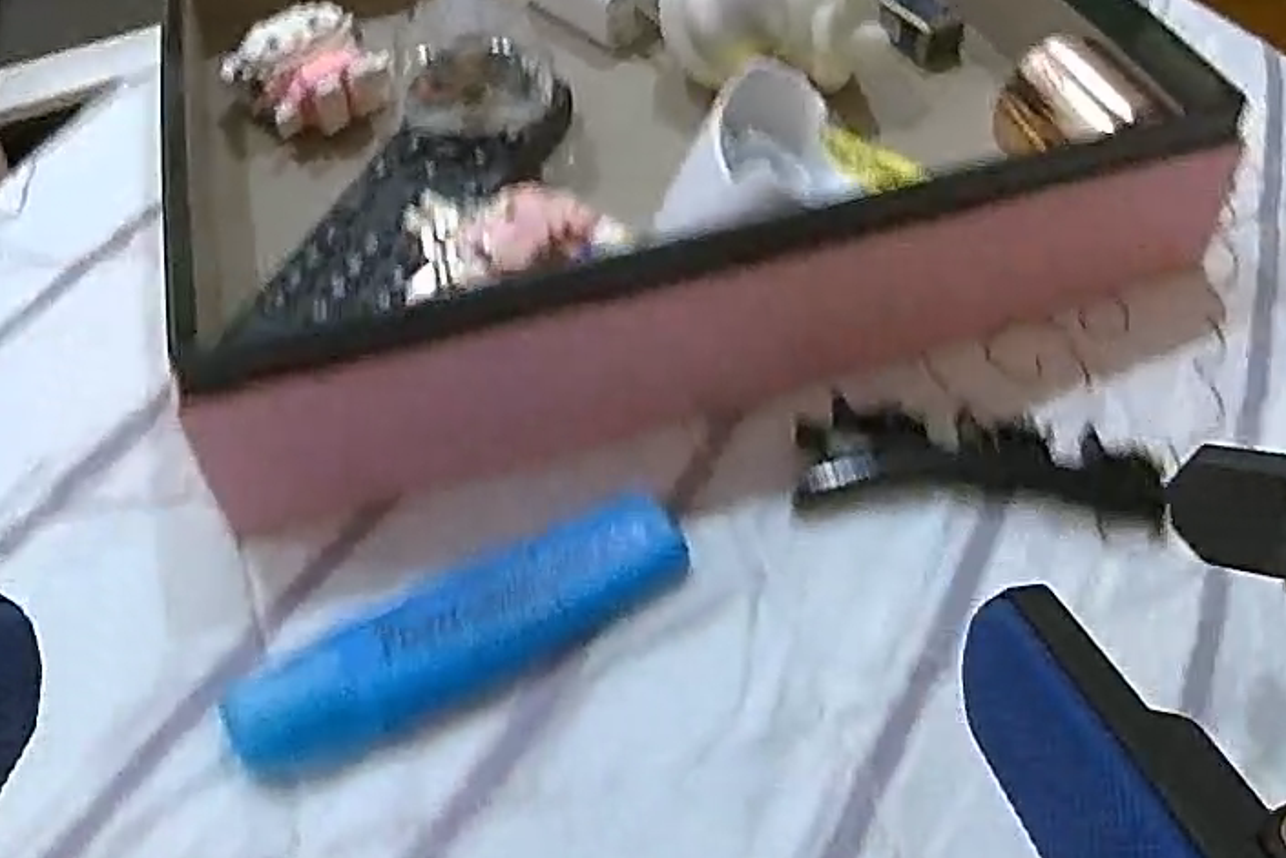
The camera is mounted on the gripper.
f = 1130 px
If you had to point to where the black hair clip isn't, would you point right or left of centre?
Left.
To keep the black hair clip in the shot while discarding one half, left or right, which half goes?
Left.
